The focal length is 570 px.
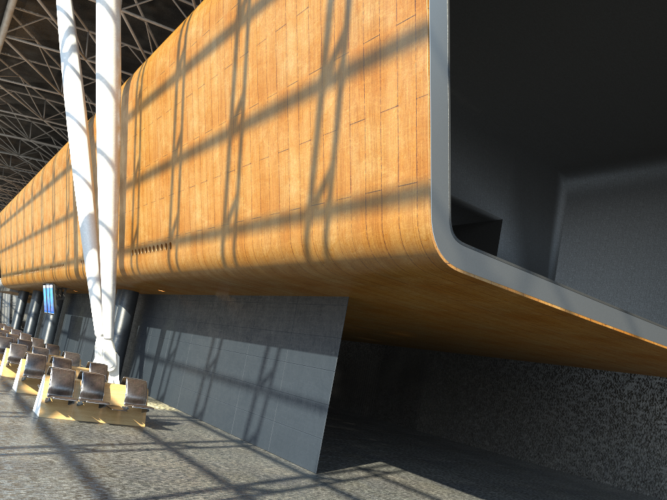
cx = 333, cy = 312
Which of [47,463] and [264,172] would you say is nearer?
[47,463]

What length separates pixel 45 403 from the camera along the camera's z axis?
33.4ft

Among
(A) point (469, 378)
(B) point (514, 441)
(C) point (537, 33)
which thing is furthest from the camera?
(A) point (469, 378)

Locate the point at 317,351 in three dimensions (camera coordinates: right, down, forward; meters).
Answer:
(-0.29, 0.71, 10.28)

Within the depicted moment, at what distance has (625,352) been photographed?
10.4 meters

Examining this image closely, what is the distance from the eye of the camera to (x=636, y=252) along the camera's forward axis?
603 inches

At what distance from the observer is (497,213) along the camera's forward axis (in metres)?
15.5

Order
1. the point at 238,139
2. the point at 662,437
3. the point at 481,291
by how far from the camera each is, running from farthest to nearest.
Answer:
the point at 662,437
the point at 238,139
the point at 481,291

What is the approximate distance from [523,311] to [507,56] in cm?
612

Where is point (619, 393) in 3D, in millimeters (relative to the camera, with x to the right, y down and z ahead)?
(8181, 2323, 16411)

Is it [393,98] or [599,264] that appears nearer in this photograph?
[393,98]

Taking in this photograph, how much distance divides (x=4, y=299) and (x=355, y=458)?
165 ft

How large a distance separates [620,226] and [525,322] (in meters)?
8.82

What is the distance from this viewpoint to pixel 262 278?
31.9 feet

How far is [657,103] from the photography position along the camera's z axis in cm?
1234

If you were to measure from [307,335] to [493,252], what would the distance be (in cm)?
726

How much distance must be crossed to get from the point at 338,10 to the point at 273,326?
6296 mm

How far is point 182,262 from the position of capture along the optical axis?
38.2 feet

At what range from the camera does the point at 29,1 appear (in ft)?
93.5

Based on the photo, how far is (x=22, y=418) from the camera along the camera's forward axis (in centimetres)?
959

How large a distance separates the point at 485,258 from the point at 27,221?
27.7 meters

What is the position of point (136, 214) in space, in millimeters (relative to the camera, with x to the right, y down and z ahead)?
(-4759, -2363, 13869)

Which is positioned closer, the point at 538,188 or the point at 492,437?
the point at 538,188
